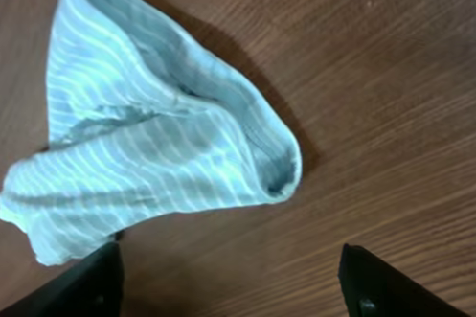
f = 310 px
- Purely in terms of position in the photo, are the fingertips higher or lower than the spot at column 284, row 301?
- higher
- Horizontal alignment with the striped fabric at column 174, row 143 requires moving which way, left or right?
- left
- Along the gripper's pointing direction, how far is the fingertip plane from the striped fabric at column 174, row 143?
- around 3.7 in
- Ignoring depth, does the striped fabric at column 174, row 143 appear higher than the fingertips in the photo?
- yes
